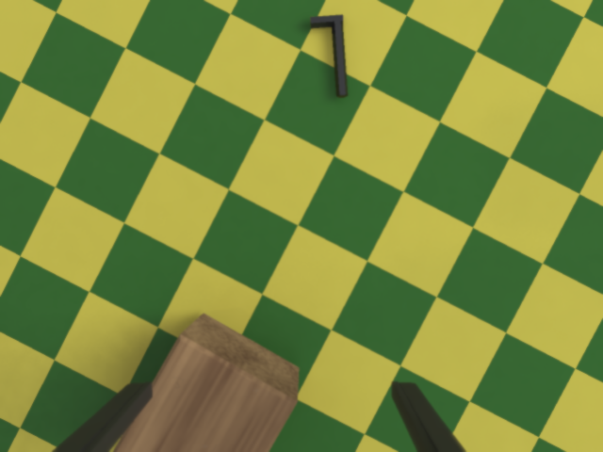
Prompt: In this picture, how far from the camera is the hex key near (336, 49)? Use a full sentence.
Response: In camera coordinates, the hex key near (336, 49) has a depth of 15.7 centimeters.

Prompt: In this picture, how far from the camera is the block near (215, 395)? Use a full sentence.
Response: In camera coordinates, the block near (215, 395) has a depth of 13.1 centimeters.

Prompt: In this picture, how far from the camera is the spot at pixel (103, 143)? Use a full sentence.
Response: In camera coordinates, the spot at pixel (103, 143) has a depth of 16.3 centimeters.

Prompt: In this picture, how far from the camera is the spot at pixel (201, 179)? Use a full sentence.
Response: In camera coordinates, the spot at pixel (201, 179) has a depth of 16.3 centimeters.

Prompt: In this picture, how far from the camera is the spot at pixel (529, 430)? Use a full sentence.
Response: In camera coordinates, the spot at pixel (529, 430) has a depth of 16.3 centimeters.

